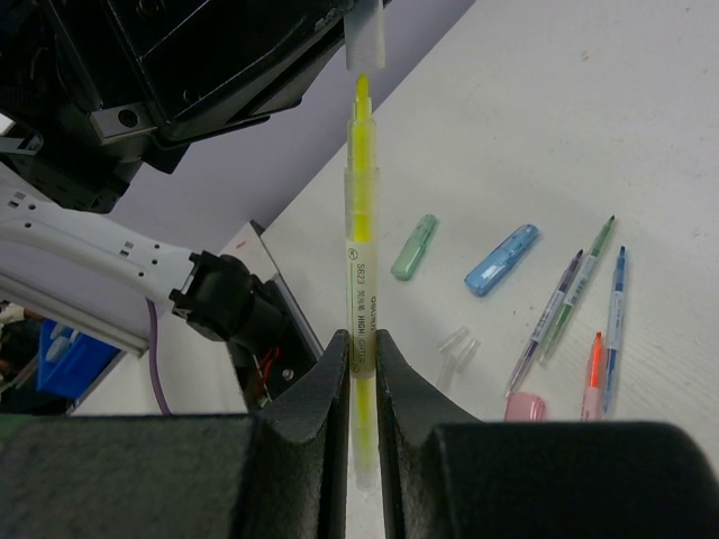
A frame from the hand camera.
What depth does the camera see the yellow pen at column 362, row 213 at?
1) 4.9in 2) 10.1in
1
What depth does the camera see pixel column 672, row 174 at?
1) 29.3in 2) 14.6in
2
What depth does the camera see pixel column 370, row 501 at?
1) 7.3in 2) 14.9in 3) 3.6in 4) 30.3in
2
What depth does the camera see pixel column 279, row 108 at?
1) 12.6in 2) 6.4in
2
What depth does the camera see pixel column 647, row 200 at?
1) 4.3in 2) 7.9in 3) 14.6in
3
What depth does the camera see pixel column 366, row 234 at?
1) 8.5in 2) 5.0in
2
